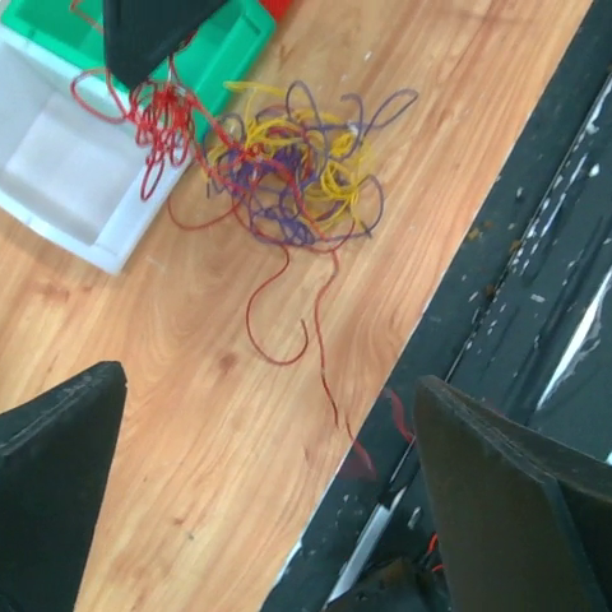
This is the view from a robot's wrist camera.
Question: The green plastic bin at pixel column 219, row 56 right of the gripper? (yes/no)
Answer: no

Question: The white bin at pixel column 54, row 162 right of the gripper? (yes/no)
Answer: no

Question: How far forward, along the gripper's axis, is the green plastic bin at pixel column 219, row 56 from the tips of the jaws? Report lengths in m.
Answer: 0.345

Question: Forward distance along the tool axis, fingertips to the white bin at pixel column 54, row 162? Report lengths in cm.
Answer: 33.7

